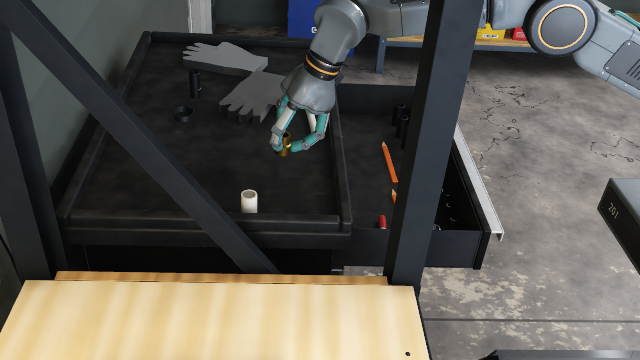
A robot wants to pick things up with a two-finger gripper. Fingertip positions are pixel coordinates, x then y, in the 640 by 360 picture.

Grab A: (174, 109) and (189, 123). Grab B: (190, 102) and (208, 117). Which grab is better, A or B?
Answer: A

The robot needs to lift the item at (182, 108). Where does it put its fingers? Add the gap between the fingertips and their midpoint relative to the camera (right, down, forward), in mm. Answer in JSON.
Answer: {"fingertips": [[166, 123], [200, 109]], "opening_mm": 87, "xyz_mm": [-288, -135, 1298]}

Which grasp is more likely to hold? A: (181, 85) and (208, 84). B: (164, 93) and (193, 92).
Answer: A

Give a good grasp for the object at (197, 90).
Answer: [[185, 85], [205, 84]]

